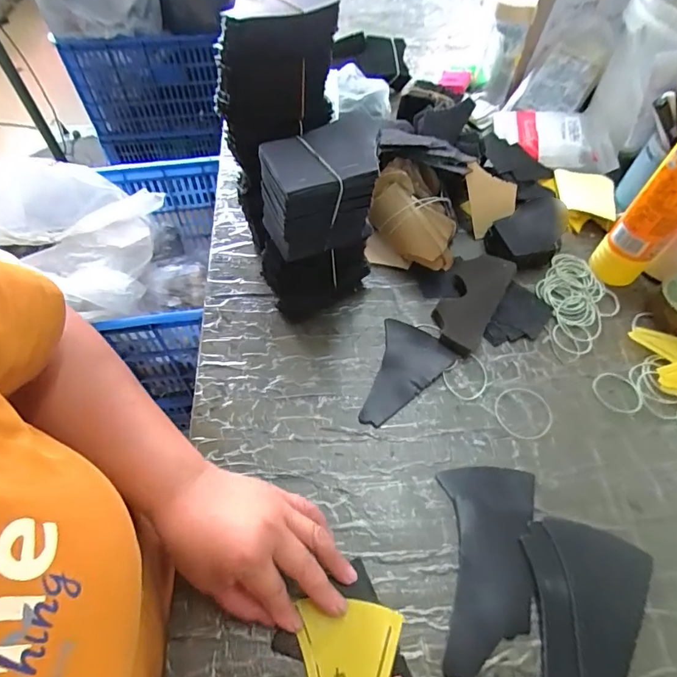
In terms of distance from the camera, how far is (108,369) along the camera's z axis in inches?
14.01

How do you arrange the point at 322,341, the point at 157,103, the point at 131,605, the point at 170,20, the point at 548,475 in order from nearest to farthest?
the point at 131,605 → the point at 548,475 → the point at 322,341 → the point at 170,20 → the point at 157,103

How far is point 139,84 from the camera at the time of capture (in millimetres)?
1238

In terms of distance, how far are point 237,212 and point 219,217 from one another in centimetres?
2.5

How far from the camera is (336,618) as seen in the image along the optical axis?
0.345 metres

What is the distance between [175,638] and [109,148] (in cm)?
153.7

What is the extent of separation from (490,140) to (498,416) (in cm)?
37.9

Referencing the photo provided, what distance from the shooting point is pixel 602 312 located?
0.509 meters

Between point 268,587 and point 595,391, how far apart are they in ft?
1.183

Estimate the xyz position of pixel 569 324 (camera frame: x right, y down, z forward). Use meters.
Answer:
(0.255, -0.017, 0.497)

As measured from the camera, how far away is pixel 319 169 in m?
0.337

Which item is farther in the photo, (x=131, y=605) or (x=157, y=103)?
(x=157, y=103)

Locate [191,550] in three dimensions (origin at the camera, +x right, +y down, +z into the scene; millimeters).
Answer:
(-103, 146, 312)

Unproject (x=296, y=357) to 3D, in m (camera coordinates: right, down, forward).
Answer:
(-0.045, 0.018, 0.465)

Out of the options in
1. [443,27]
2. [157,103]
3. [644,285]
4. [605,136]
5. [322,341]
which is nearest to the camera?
[322,341]

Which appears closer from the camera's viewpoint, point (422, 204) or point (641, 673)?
point (641, 673)

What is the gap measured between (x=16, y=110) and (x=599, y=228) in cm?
229.1

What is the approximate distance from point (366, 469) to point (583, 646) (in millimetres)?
200

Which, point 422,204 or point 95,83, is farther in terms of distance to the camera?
point 95,83

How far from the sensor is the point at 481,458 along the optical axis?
1.372ft

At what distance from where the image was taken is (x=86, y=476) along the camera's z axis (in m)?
0.260

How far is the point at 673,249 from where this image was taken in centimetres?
49.0

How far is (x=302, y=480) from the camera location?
0.400 metres
